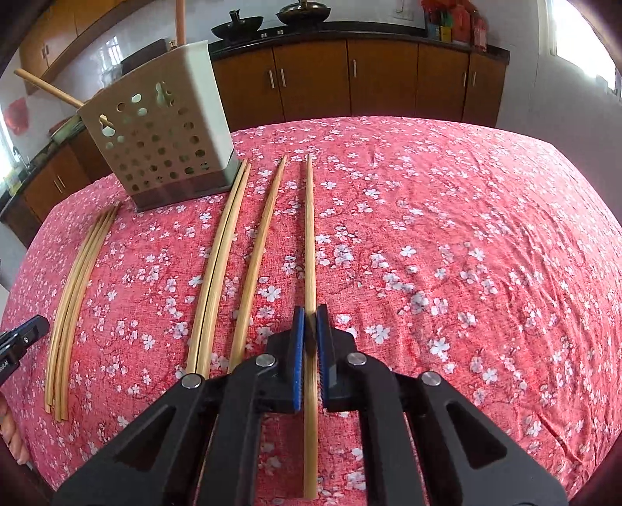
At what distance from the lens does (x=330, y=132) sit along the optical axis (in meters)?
0.272

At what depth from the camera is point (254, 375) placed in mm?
69

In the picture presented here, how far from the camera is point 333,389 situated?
0.223 feet

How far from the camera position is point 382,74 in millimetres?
1006

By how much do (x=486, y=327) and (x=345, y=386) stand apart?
0.338 feet

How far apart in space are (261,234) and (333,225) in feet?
0.170

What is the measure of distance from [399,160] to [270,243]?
0.158m

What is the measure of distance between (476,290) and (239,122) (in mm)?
1376

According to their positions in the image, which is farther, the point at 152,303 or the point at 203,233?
the point at 203,233

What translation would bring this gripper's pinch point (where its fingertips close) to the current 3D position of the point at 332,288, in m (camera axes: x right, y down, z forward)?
(0.012, -0.016, 0.012)

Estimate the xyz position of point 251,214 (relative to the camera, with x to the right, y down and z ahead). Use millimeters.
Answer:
(-48, -31, 189)

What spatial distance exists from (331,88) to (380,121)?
1.045 metres

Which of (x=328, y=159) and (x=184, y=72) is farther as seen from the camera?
(x=328, y=159)

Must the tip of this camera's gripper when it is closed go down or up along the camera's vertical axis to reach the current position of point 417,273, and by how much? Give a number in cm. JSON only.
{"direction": "up", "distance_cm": 2.4}

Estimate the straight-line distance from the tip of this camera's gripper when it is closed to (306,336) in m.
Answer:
0.013

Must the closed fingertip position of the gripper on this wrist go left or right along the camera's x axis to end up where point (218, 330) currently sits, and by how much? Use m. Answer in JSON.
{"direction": "left", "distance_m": 0.055}

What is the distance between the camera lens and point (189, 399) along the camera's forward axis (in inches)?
2.22

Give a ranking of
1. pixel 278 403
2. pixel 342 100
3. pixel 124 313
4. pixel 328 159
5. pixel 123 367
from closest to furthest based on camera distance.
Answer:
pixel 278 403
pixel 123 367
pixel 124 313
pixel 328 159
pixel 342 100

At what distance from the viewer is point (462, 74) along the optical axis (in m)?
0.942

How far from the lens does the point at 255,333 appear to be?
4.96 inches

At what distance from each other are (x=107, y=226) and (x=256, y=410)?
0.933 ft

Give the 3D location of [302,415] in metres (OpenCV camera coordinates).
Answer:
(-0.004, 0.079, 0.098)

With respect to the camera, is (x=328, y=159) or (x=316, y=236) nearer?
(x=316, y=236)

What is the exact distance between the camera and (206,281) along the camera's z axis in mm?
146

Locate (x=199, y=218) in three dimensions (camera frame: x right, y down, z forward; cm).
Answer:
(-9.8, -3.0, 19.5)

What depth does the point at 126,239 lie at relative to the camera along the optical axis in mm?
194

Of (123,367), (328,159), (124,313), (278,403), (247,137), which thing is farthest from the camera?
(247,137)
